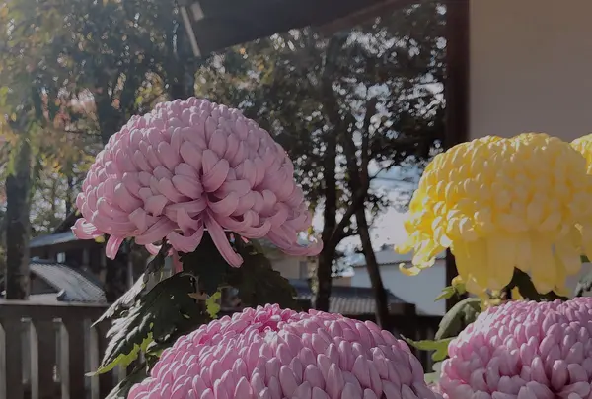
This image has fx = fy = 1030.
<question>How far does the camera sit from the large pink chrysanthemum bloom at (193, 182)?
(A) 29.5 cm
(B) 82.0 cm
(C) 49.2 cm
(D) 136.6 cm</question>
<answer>(B)</answer>
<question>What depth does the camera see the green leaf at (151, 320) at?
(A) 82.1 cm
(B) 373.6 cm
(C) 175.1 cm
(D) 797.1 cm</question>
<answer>(A)</answer>
